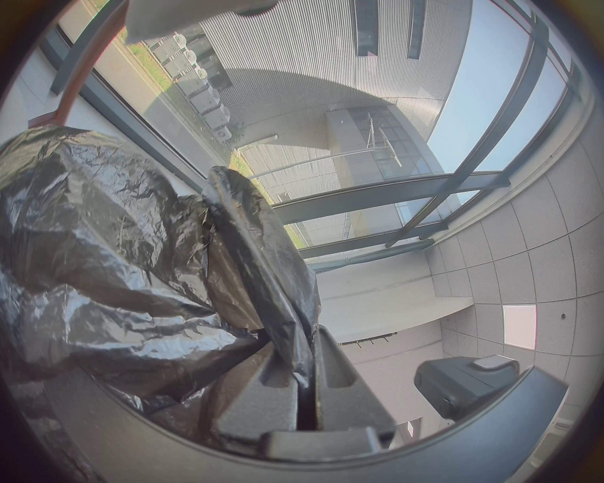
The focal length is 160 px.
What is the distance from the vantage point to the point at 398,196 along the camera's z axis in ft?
3.743

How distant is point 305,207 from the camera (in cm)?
120.9

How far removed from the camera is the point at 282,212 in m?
1.212

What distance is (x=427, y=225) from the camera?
7.829ft

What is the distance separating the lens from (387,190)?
1.142m

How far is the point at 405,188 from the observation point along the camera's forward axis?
1129 mm

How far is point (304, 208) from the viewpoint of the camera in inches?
47.60
